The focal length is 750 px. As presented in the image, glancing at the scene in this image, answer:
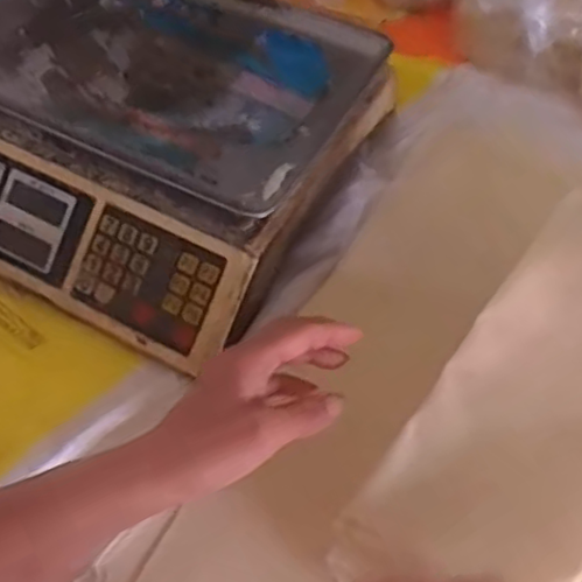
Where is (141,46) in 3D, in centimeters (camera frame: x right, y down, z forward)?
(-12.8, -20.9, 63.1)

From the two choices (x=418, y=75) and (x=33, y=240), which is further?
(x=418, y=75)

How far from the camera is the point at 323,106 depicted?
58.4 cm

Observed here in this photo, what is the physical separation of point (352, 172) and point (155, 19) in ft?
0.724

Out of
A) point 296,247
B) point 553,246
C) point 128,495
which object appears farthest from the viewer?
point 296,247

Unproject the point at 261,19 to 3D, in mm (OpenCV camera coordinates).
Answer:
(-25, -233, 632)

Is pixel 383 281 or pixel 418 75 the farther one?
pixel 418 75

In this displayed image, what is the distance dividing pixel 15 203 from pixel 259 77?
0.707 feet

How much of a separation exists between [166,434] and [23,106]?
0.318m

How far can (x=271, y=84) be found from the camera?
1.959 ft

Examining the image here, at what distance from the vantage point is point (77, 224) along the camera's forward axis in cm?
56.3

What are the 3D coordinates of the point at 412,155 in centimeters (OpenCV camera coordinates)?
(10.8, -12.1, 66.6)

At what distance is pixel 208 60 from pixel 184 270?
0.659 ft

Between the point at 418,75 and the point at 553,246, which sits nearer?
the point at 553,246

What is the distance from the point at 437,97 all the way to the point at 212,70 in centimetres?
21.7

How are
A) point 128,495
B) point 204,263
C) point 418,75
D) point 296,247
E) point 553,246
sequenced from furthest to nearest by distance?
point 418,75
point 296,247
point 204,263
point 553,246
point 128,495

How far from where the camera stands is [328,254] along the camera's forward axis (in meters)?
0.600

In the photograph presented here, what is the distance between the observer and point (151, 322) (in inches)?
21.71

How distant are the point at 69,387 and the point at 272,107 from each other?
0.849 ft

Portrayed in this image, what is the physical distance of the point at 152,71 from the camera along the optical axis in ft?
2.030

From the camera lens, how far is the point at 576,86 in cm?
69.3

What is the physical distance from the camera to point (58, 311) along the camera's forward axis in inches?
22.47

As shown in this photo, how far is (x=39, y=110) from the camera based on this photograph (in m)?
0.569
